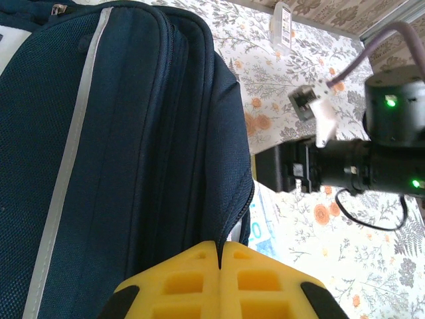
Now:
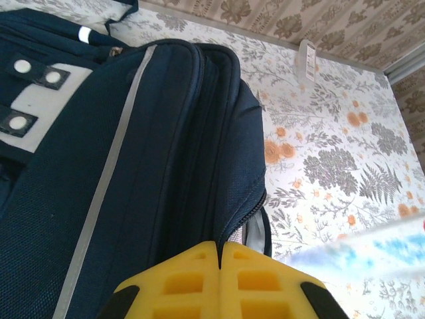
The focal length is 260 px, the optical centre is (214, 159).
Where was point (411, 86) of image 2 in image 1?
[386, 51]
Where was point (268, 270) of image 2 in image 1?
on the gripper
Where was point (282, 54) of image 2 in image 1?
[256, 18]
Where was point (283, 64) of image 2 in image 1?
[258, 30]
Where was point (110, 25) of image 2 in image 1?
out of view
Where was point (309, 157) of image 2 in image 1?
[285, 128]
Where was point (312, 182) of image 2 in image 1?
hidden
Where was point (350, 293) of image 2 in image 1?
[327, 260]
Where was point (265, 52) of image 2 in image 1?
[237, 16]
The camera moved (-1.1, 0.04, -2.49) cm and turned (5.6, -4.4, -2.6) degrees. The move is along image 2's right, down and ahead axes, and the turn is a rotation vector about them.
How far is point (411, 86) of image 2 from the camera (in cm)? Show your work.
Match in image 1: (386, 51)
Lens distortion: small
Corrected for the turn = (386, 51) rotated by (-5.6, 4.4, 2.6) degrees = (414, 83)
Shift in x = 414 - 411 = 3 px, too small to triangulate
Depth: about 76.2 cm
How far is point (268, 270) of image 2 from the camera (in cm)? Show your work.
Match in image 1: it moves with the camera, so can't triangulate
Depth: about 7.1 cm
